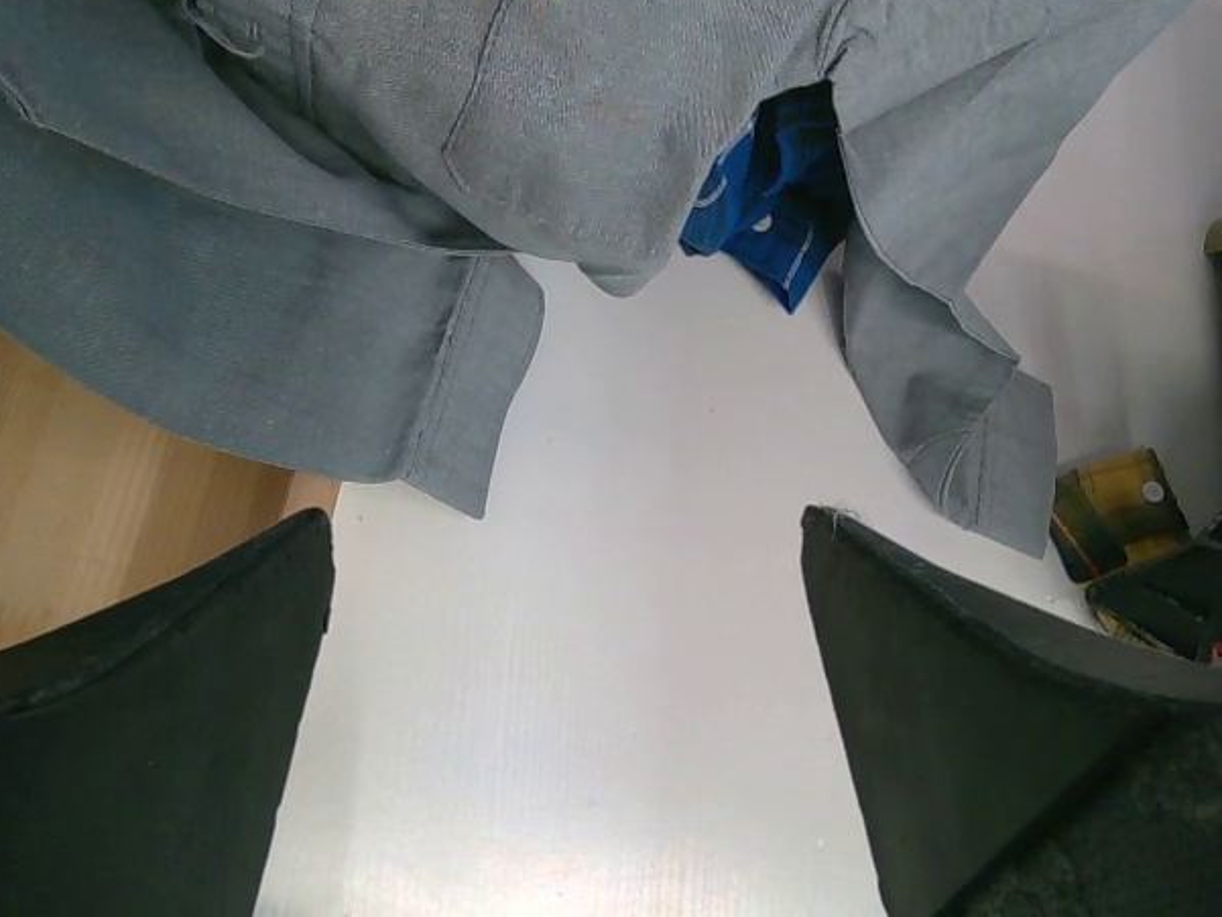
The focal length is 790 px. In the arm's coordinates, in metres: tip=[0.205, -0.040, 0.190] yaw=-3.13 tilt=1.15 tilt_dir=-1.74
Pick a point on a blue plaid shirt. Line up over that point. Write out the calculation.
Blue plaid shirt: at (771, 236)
Where the gripper would land: (407, 579)
Offset right in the picture ≈ 0.169 m
Offset up in the picture ≈ 0.168 m
Picture right, in the arm's axes = (cos(yaw), sin(yaw)) = (cos(-3.13), sin(-3.13)) = (-1.000, -0.012)
Picture up, in the arm's axes = (-sin(yaw), cos(yaw)) = (0.012, -1.000)
Move = offset right × picture right + offset up × picture up = 0.169 × (-1.000, -0.012) + 0.168 × (0.012, -1.000) = (-0.167, -0.170) m
Goal = tip + move = (0.205, -0.040) + (-0.167, -0.170) = (0.038, -0.210) m
Distance to move = √((-0.167)² + (-0.170)²) = 0.238 m
Lined up before moving (within 0.02 m)? 0.238 ≥ 0.02, so no
